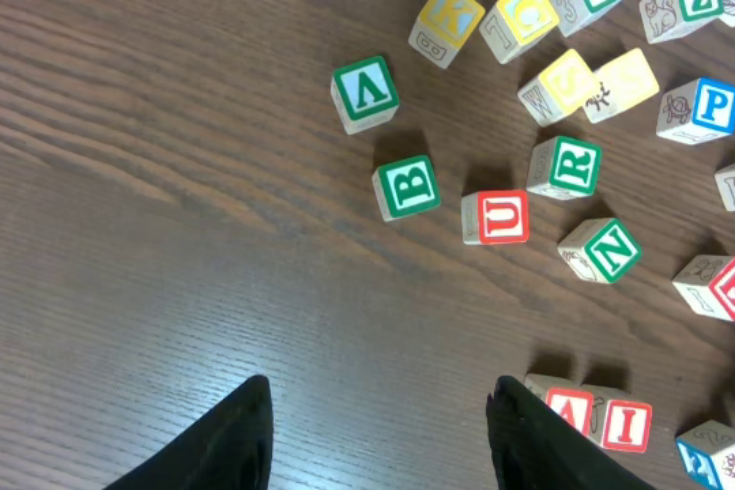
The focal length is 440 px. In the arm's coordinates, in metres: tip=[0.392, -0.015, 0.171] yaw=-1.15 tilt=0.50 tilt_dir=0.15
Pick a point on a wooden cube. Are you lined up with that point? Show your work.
Wooden cube: pixel (445, 31)
Where the gripper would land: (332, 307)
Offset right in the image ≈ 0.059 m
Offset up in the image ≈ 0.160 m
Image right, in the arm's axes = (cos(yaw), sin(yaw)) = (cos(-1.15), sin(-1.15)) = (0.408, -0.913)
Image up, in the arm's axes = (-sin(yaw), cos(yaw)) = (0.913, 0.408)
Move = offset right × image right + offset up × image up = 0.059 × (0.408, -0.913) + 0.160 × (0.913, 0.408) = (0.170, 0.011) m
Target = tip + move = (0.392, -0.015) + (0.170, 0.011) = (0.562, -0.004) m
Distance to move = √(0.170² + 0.011²) = 0.170 m
Lined up (within 0.02 m)? 0.170 ≥ 0.02, so no
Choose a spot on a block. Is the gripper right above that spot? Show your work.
Block: pixel (599, 249)
Where the gripper would land: (332, 307)
Offset right in the image ≈ 0.155 m
Offset up in the image ≈ 0.038 m
Image right, in the arm's axes = (cos(yaw), sin(yaw)) = (cos(-1.15), sin(-1.15)) = (0.408, -0.913)
Image up, in the arm's axes = (-sin(yaw), cos(yaw)) = (0.913, 0.408)
Move = offset right × image right + offset up × image up = 0.155 × (0.408, -0.913) + 0.038 × (0.913, 0.408) = (0.098, -0.126) m
Target = tip + move = (0.392, -0.015) + (0.098, -0.126) = (0.490, -0.141) m
Distance to move = √(0.098² + (-0.126)²) = 0.160 m
Lined up (within 0.02 m)? 0.160 ≥ 0.02, so no
